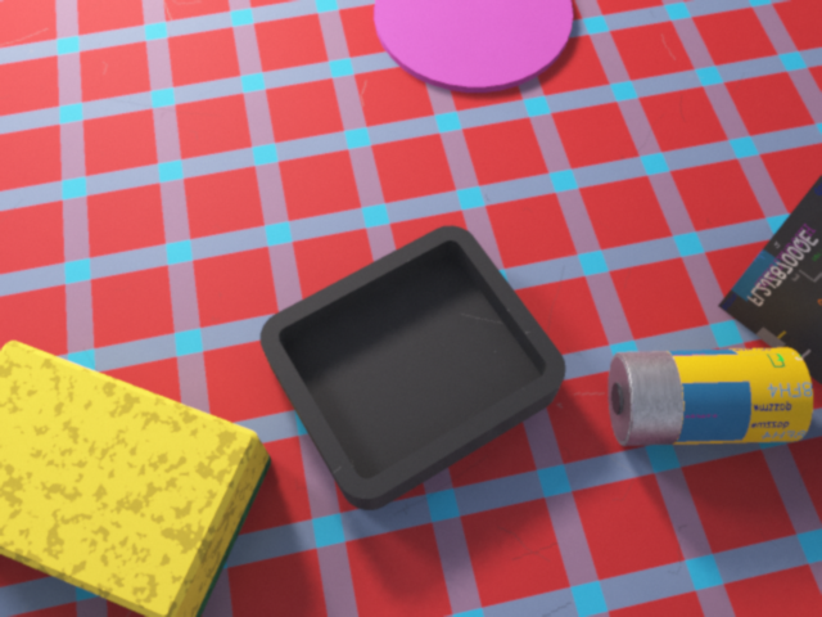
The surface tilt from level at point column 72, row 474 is 0°.
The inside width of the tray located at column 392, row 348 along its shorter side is 6.5 cm.
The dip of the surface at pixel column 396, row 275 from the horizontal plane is 87°.
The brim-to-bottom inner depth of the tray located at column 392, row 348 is 1.2 cm.
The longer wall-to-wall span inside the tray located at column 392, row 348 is 7.8 cm.
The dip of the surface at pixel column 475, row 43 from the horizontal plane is 0°.
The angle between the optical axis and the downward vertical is 26°.
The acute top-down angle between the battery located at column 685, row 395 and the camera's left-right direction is 2°.
